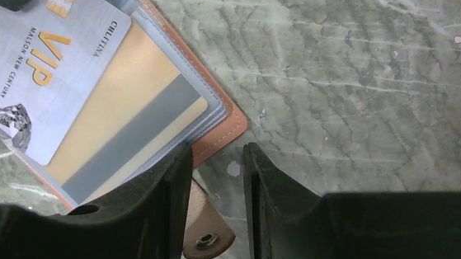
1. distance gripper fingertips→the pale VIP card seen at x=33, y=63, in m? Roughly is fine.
Roughly 0.09 m
